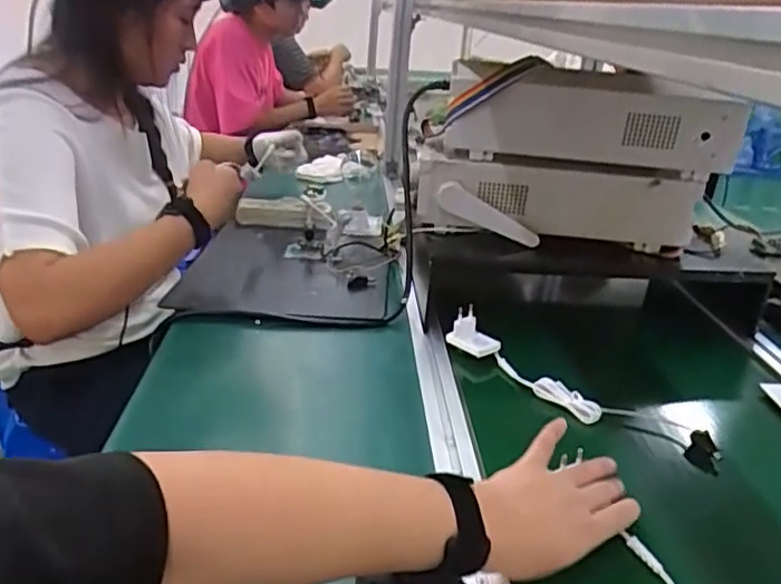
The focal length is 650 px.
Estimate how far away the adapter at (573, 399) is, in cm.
71.5
